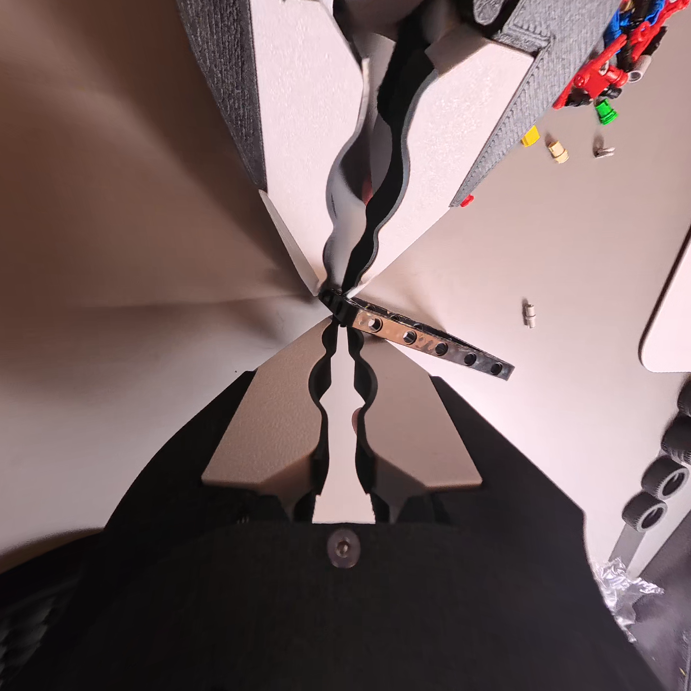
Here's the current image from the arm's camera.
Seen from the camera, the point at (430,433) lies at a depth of seven centimetres.
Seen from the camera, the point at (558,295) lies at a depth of twenty centimetres.
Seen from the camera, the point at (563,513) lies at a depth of six centimetres.
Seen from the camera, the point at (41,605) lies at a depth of sixteen centimetres.
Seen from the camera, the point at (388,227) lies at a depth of ten centimetres.
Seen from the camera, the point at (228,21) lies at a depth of six centimetres.
